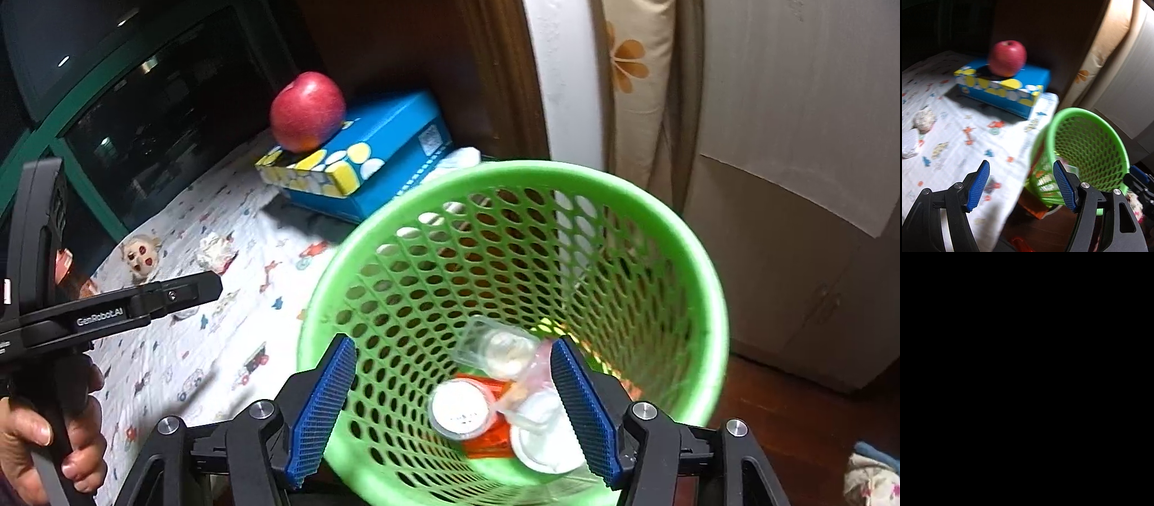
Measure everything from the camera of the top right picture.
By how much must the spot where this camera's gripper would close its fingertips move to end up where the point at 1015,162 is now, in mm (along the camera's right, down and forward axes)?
(-15, 31, 97)

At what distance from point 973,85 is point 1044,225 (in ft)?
2.850

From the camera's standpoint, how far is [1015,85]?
240 mm

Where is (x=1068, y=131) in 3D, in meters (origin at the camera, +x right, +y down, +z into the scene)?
(0.128, 0.018, 0.360)

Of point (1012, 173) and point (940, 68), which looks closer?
point (1012, 173)

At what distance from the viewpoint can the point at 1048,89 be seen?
383mm

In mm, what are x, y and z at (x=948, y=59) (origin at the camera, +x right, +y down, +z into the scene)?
(-413, -364, 453)

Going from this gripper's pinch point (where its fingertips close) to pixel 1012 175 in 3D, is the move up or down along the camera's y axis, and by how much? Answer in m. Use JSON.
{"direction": "down", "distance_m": 0.052}

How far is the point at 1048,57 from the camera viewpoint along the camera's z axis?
308mm

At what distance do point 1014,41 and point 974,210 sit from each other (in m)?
0.346

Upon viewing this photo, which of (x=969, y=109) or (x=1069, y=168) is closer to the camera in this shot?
(x=969, y=109)

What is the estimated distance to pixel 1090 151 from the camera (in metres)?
0.375

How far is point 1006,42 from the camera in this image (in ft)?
0.709

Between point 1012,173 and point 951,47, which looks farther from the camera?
point 951,47

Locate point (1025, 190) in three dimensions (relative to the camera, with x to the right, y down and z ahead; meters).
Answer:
(-0.006, 0.263, 0.439)

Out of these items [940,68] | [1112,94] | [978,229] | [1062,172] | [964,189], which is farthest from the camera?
[1112,94]

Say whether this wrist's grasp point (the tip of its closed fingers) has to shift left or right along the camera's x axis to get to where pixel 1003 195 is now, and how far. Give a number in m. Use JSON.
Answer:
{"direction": "left", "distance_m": 0.034}

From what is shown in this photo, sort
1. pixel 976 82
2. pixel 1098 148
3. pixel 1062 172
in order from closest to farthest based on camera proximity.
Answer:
pixel 1062 172 → pixel 976 82 → pixel 1098 148

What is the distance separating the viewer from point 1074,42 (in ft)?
0.816

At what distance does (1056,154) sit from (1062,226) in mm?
625

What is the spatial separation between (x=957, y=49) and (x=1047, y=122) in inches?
27.84

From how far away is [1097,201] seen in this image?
0.201 feet

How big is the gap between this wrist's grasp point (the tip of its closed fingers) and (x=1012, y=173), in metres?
0.099

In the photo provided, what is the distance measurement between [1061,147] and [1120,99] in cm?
42.0

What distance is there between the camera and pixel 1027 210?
398 millimetres

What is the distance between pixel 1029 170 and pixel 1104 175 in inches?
10.44

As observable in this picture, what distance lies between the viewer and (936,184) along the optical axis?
0.159 m
